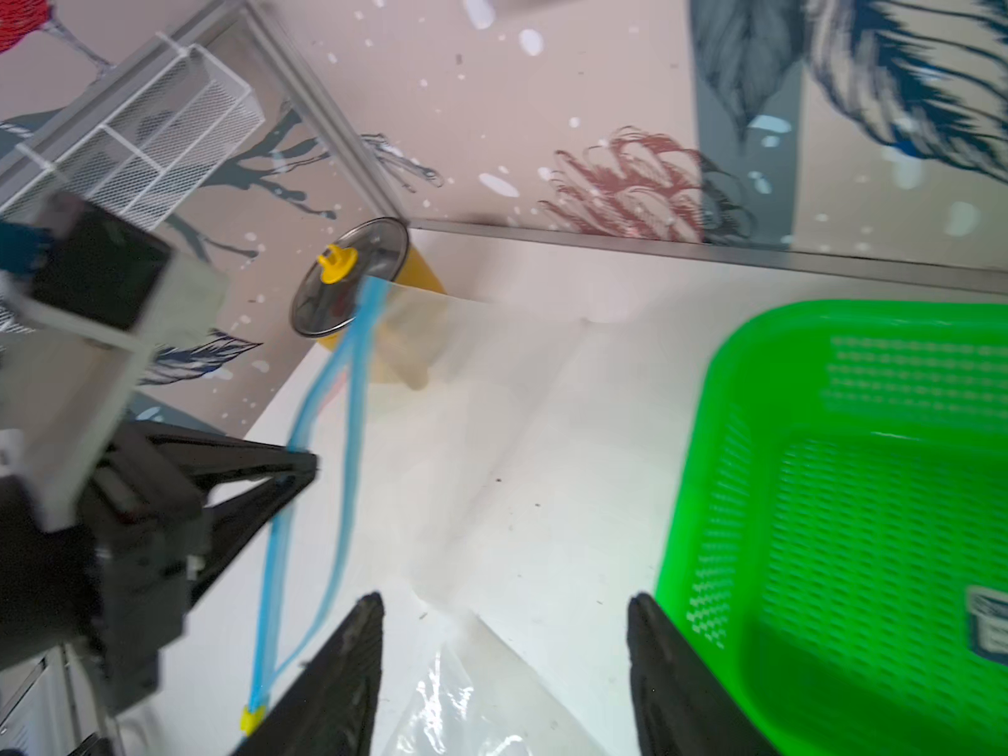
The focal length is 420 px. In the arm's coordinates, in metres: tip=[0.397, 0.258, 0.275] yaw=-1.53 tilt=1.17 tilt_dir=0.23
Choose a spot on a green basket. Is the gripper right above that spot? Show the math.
Green basket: pixel (900, 465)
Where the gripper would land: (669, 693)
Gap right in the image ~ 0.177 m
Gap up in the image ~ 0.114 m
Image right, in the arm's axes = (cos(yaw), sin(yaw)) = (cos(-1.53), sin(-1.53)) = (0.041, -0.999)
Image up, in the arm's axes = (-sin(yaw), cos(yaw)) = (0.999, 0.041)
Move = gap right * image right + gap up * image up = 0.177 * (0.041, -0.999) + 0.114 * (0.999, 0.041) = (0.121, -0.172) m
New position = tip + move = (0.397, 0.258) + (0.121, -0.172) = (0.518, 0.086) m
Distance to move = sqrt(0.121**2 + (-0.172)**2) = 0.210 m
Lined up (within 0.02 m)? 0.210 >= 0.02, so no
